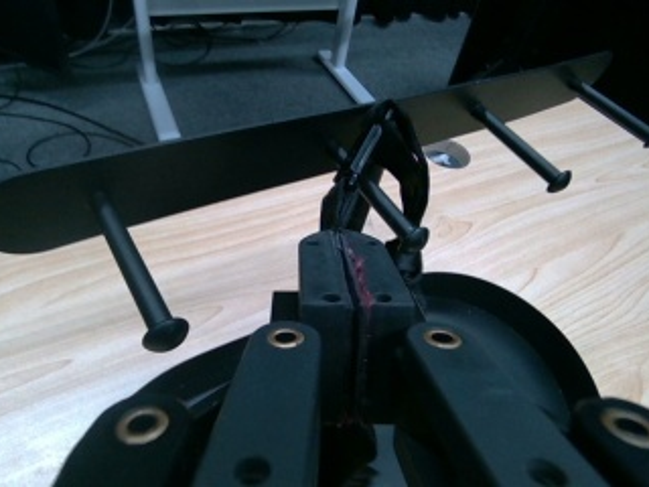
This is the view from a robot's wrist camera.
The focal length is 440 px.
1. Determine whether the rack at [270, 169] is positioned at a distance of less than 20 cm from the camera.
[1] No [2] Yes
2
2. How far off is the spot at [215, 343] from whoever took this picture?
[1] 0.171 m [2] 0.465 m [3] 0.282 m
3
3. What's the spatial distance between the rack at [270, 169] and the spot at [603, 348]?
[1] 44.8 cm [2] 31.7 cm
2
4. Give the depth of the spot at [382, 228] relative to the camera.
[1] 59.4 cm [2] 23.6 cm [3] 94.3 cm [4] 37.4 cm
4
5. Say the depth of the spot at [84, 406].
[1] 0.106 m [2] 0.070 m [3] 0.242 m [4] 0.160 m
3
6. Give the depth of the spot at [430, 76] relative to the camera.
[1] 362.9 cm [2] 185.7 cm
2
